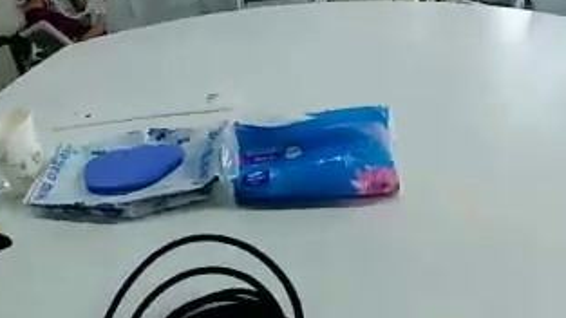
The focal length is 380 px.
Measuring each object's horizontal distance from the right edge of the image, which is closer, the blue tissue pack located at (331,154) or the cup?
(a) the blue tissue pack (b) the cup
a

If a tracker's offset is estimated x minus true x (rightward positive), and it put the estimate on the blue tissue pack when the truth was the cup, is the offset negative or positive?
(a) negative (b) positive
b

